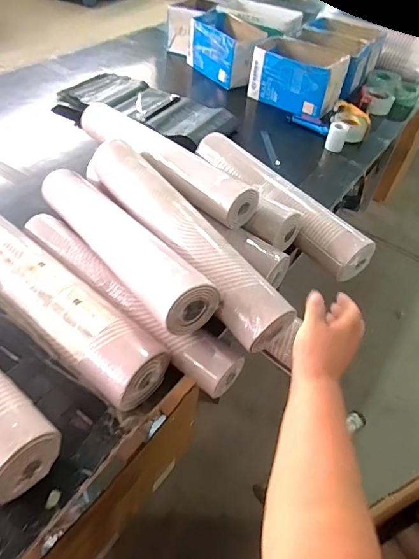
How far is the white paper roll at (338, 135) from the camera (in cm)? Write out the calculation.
Edge pixels: (341, 121), (331, 152)
Actual size ≈ 9.7 cm
Size in the image = √((341 - 331)² + (152 - 121)²) = 33 px
Focal length ≈ 390 px
Distance from the camera = focal length · actual size / size in the image = 390 · 9.7 / 33 = 114.6 cm
